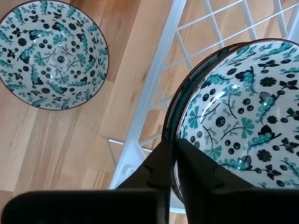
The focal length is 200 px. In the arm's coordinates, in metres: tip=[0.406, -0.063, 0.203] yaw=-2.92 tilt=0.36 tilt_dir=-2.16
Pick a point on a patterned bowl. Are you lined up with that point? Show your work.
Patterned bowl: pixel (259, 118)
Where the gripper would land: (126, 109)
Error right in the image ≈ 0.078 m
Error up in the image ≈ 0.009 m (as if seen from straight overhead; perspective puts the point's pixel below the landing spot)
Image right, in the arm's axes = (cos(yaw), sin(yaw)) = (cos(-2.92), sin(-2.92)) = (-0.976, -0.220)
Image up, in the arm's axes = (-sin(yaw), cos(yaw)) = (0.220, -0.976)
Move = error right · image right + error up · image up = 0.078 · (-0.976, -0.220) + 0.009 · (0.220, -0.976) = (-0.074, -0.026) m
Goal = tip + move = (0.406, -0.063) + (-0.074, -0.026) = (0.332, -0.089) m
Length of the move = √((-0.074)² + (-0.026)²) = 0.078 m
Lined up (within 0.02 m)? 0.078 ≥ 0.02, so no
